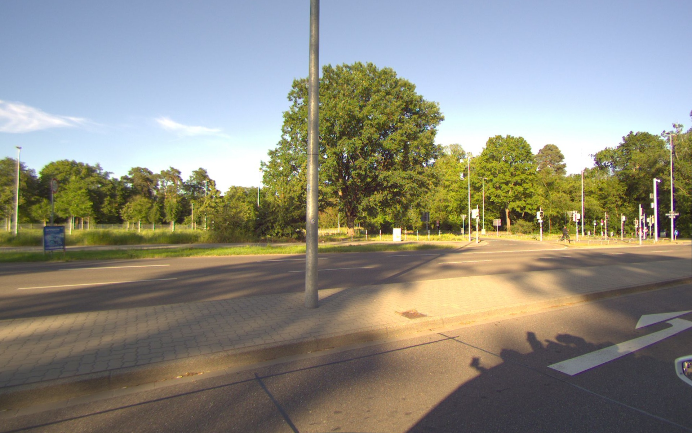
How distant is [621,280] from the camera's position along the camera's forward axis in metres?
8.46

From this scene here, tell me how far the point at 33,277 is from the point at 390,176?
3305cm

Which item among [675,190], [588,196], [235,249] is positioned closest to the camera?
[235,249]

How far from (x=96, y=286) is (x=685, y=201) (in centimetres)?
8517

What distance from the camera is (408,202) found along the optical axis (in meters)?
45.8

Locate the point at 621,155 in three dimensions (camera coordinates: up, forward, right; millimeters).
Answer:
(13293, 77484, 59500)

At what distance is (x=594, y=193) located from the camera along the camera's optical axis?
75083 millimetres

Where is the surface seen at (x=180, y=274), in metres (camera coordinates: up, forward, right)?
(-1.38, 9.32, -4.43)

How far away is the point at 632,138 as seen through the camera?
76775 millimetres

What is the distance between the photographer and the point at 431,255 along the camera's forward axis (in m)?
15.4

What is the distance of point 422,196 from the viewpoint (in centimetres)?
3969

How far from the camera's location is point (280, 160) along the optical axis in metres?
45.5

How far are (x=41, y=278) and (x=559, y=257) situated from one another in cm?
1779

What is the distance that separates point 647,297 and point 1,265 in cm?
1688

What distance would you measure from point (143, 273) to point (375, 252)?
10156mm

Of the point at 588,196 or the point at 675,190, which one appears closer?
the point at 675,190

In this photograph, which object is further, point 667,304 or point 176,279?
point 176,279

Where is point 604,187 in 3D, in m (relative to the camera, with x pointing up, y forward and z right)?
(6.15, 71.95, 51.91)

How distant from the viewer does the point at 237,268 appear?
10.5 metres

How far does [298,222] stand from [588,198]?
67553 mm

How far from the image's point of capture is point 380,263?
12134 millimetres

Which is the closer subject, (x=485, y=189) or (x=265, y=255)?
(x=265, y=255)

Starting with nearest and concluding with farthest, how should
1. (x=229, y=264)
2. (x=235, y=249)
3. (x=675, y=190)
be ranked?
(x=229, y=264) < (x=235, y=249) < (x=675, y=190)
